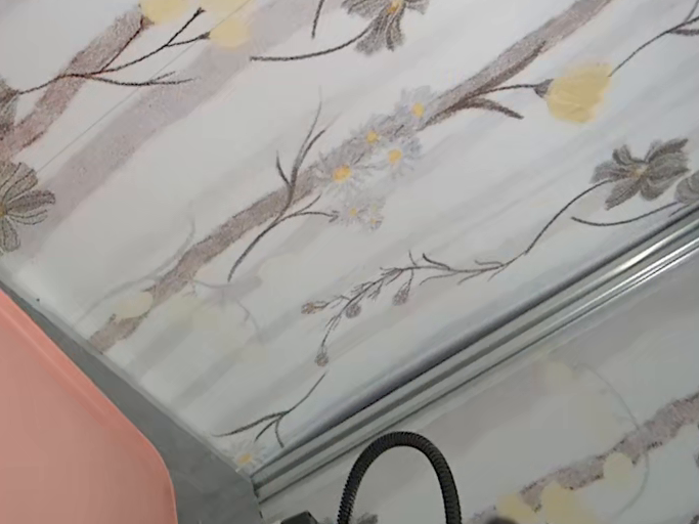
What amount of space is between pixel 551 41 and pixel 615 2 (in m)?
0.069

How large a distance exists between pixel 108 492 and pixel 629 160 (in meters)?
0.691

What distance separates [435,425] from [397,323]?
0.459 feet

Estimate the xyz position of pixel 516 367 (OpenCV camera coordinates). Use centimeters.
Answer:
(19.3, 11.8, 103.0)

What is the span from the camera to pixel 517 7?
72.8cm

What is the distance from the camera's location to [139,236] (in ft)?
2.297

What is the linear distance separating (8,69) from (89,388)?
0.295 meters

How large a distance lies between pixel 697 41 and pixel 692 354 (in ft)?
1.101

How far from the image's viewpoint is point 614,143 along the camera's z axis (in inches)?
35.84

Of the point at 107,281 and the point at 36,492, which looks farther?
the point at 107,281

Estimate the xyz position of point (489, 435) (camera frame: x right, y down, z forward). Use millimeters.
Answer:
(154, 194, 1000)

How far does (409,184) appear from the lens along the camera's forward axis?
82.5 cm

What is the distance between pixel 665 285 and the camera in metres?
1.023

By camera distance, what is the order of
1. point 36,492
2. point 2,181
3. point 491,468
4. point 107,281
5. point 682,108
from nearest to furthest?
1. point 36,492
2. point 2,181
3. point 107,281
4. point 682,108
5. point 491,468

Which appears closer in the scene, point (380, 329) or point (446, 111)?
point (446, 111)

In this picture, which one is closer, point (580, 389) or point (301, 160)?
point (301, 160)

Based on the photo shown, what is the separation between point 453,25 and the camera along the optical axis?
0.710 m

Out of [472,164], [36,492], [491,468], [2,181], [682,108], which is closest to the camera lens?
[36,492]

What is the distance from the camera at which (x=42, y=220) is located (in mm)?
630

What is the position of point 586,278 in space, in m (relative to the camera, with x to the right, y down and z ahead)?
(0.280, 0.010, 1.034)

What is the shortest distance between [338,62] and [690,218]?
0.555 metres

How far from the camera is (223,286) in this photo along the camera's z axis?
2.631 feet

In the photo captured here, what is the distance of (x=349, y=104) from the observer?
2.357 feet
